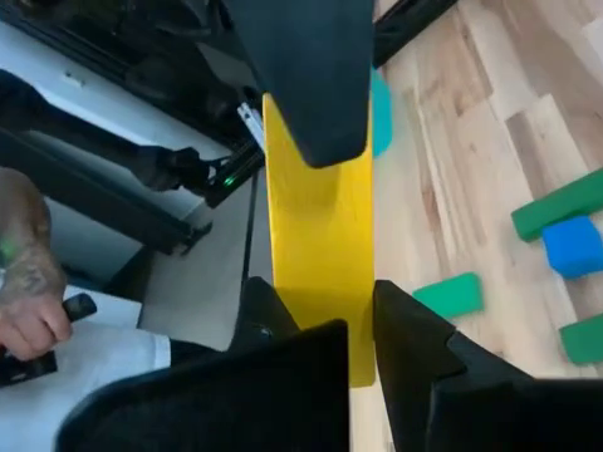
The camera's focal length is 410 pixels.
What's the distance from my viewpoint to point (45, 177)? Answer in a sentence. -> Point (45, 177) appears at a camera distance of 2.97 meters.
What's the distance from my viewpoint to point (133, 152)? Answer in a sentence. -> Point (133, 152) appears at a camera distance of 0.77 meters.
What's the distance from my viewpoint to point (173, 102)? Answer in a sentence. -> Point (173, 102) appears at a camera distance of 2.04 meters.
